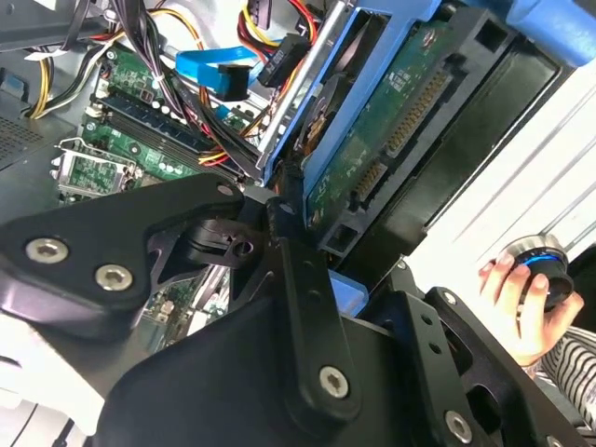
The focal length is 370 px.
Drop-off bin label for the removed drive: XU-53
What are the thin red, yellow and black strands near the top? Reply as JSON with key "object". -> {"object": "cables"}
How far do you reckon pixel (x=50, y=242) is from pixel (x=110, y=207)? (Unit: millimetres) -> 17
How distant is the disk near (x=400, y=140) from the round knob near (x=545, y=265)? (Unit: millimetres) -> 382
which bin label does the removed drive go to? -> XU-53
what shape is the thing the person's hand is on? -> It's round, like a short cylinder.
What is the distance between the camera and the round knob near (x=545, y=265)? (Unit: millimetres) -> 388
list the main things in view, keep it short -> gripper, circuit boards, cables, hard drive, blue brackets, hand, knob
